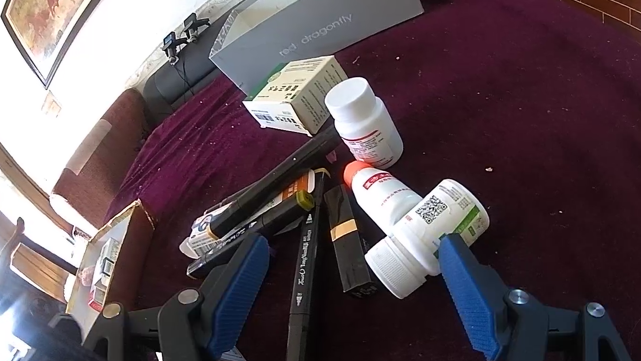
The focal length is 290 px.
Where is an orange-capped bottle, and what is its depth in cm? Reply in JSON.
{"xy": [381, 190], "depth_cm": 15.5}
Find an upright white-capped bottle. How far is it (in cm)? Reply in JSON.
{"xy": [365, 124], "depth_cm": 17.5}
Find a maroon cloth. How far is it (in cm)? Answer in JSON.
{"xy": [579, 161], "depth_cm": 12.9}
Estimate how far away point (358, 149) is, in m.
0.188
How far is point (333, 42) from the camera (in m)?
0.358
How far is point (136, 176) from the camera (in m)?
0.502
